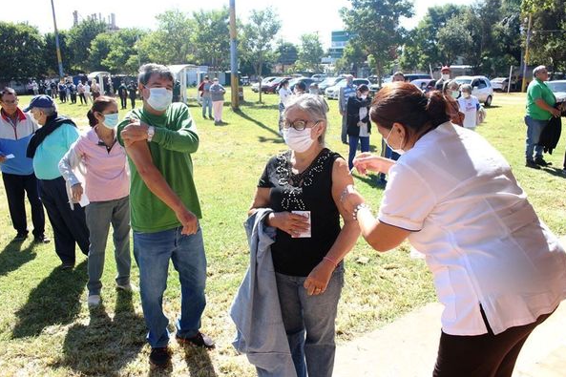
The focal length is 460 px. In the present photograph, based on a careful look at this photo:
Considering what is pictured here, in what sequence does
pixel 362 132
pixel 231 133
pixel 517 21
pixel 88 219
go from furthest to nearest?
pixel 517 21, pixel 231 133, pixel 362 132, pixel 88 219

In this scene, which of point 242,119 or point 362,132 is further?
point 242,119

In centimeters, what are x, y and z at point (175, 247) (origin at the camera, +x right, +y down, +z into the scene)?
(-70, 39, 298)

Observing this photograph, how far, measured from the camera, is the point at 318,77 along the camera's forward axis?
47227 mm

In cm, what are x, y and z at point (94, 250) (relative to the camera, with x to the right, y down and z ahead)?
(-164, 54, 398)

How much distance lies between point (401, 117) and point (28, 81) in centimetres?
6011

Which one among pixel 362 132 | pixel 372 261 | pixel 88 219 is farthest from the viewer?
pixel 362 132

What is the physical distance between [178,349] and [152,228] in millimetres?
1039

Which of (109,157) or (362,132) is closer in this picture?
(109,157)

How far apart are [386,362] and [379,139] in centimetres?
1021

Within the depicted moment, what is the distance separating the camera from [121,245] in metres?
4.22

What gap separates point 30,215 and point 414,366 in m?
6.14

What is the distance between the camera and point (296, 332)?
2.51 m

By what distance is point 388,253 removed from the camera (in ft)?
16.5

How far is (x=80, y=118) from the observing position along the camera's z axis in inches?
766

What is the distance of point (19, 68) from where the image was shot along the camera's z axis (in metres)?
52.2

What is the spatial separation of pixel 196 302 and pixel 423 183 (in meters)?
2.05

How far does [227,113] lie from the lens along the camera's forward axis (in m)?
20.7

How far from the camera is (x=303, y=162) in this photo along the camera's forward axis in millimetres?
2414

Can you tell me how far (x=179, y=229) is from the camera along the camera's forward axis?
2967 mm

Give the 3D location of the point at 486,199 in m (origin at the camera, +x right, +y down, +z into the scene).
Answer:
(0.76, 0.04, 1.70)

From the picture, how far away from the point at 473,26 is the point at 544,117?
4075 centimetres

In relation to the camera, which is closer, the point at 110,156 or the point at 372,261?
the point at 110,156
